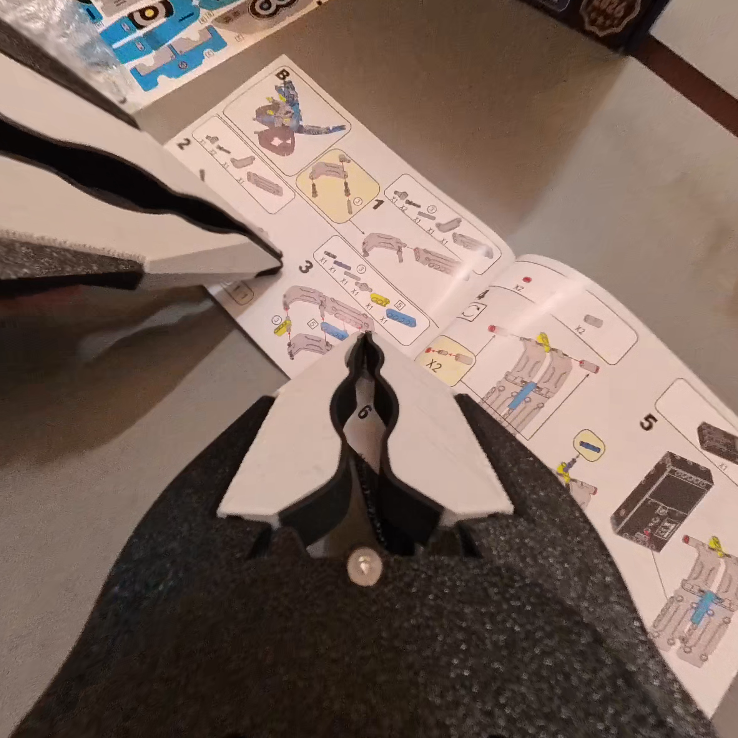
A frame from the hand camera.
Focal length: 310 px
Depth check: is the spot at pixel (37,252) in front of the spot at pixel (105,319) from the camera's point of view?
yes
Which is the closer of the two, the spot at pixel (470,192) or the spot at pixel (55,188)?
spot at pixel (55,188)
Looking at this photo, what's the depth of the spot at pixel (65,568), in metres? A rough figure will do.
0.14
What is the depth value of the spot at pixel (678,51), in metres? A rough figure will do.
0.18
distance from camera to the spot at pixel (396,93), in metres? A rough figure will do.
0.18
